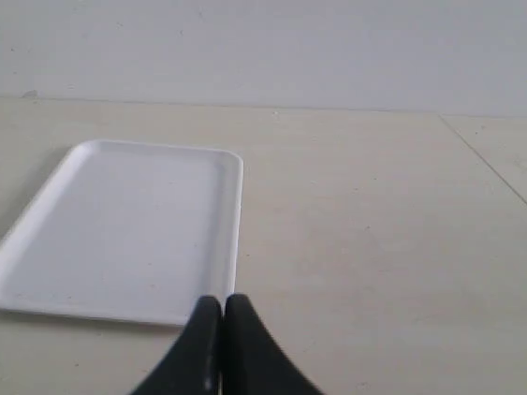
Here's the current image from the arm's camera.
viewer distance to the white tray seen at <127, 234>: 16 in
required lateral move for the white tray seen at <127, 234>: left
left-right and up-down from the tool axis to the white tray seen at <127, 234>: left 3 in, then down 4 in
